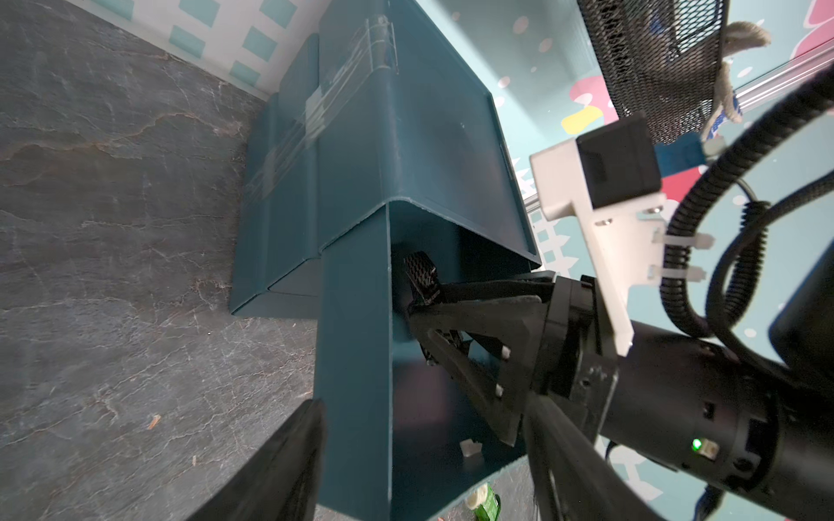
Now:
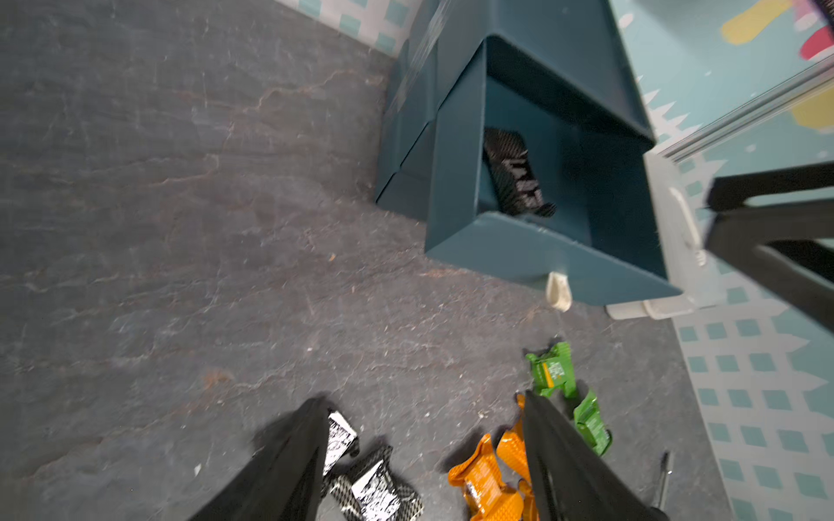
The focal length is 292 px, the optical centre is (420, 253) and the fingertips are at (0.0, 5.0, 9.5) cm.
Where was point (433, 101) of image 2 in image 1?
[317, 235]
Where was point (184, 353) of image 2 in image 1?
out of view
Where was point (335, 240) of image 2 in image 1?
[161, 389]
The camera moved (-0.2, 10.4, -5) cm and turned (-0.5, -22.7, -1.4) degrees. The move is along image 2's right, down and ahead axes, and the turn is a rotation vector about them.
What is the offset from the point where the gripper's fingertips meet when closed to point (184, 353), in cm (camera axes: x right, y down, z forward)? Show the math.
Match in image 1: out of view, so can't triangulate
Estimated depth ~ 23.7 cm
Right of the camera ~ -19.3 cm
Down from the camera ~ 7.7 cm
Offset = (right, down, depth) - fingertips = (-19.3, 7.7, 23.7) - (0.0, 5.0, 9.5) = (-19.3, 2.7, 14.2) cm
Between the fingers? no
